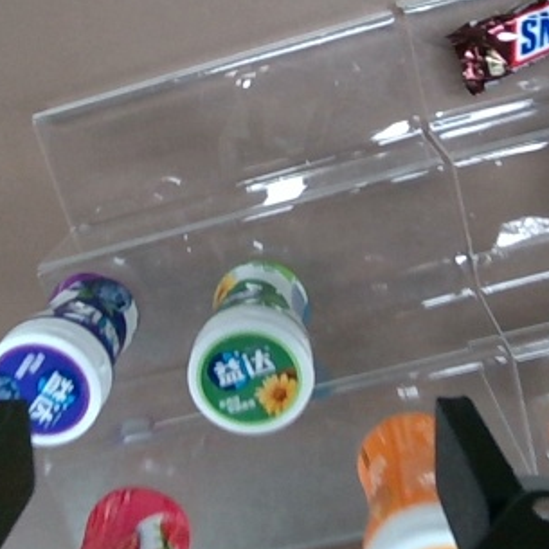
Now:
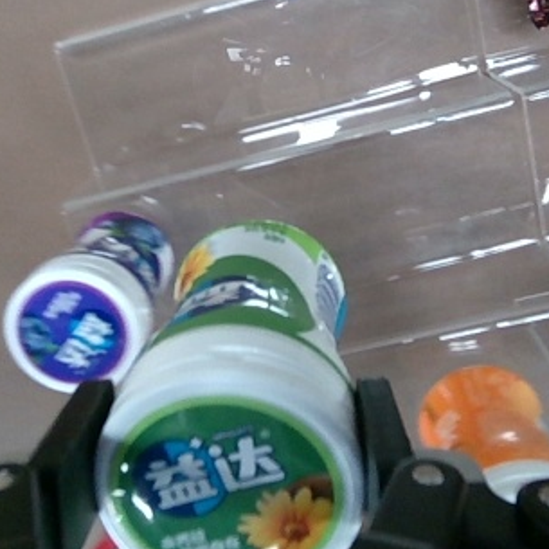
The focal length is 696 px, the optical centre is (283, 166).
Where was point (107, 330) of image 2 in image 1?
[69, 387]
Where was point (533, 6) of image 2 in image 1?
[469, 74]
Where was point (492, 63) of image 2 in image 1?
[436, 126]
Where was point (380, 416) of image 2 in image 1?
on the gripper
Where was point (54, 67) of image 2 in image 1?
[33, 136]
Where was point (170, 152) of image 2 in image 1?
[141, 210]
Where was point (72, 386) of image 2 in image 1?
[40, 438]
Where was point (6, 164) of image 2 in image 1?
out of view
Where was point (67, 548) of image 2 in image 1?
on the gripper
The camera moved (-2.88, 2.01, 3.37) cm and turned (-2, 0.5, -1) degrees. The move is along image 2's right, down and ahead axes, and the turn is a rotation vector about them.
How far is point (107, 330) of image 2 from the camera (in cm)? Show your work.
Match in image 1: (69, 387)
Lens distortion: small
Without the rotation = (69, 387) rotated by (2, -0.5, 1) degrees = (61, 357)
Disparity in x = 61 − 107 = -46 px
Pixels from centre = 61 − 283 = -222 px
Depth = (focal length × move right − pixels from centre × move ahead) ÷ disparity = (696 × (-2.88) − (-222) × 3.37) ÷ (-46) = (-2004.48 − (-748.14)) ÷ (-46) = -1256.34 ÷ (-46) = 27.3 cm
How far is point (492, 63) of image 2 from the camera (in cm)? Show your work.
Match in image 1: (436, 126)
Lens distortion: small
Without the rotation = (436, 126) rotated by (2, -0.5, 1) degrees = (431, 104)
Disparity in x = 431 − 492 = -61 px
Pixels from centre = 431 − 283 = 148 px
Depth = (focal length × move right − pixels from centre × move ahead) ÷ disparity = (696 × (-2.88) − 148 × 3.37) ÷ (-61) = (-2004.48 − 498.76) ÷ (-61) = -2503.24 ÷ (-61) = 41.0 cm
